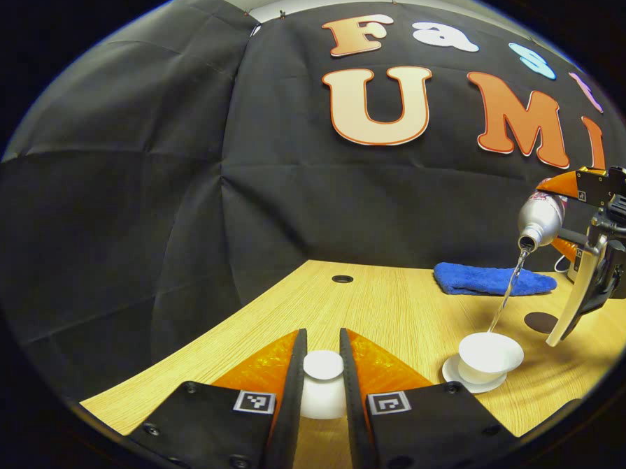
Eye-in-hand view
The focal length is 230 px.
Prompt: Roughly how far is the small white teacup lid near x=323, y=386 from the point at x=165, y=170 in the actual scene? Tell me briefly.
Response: Roughly 566 mm in a straight line.

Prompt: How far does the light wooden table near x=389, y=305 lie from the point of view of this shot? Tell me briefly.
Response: About 428 mm from the camera.

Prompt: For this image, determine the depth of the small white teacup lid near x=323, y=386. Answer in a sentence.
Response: It's roughly 85 mm from the lens.

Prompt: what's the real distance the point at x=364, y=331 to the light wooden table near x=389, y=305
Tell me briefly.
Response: Around 123 mm.

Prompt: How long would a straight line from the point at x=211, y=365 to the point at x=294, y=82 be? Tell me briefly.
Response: approx 846 mm

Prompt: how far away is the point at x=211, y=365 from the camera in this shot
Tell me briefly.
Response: 220 mm from the camera.

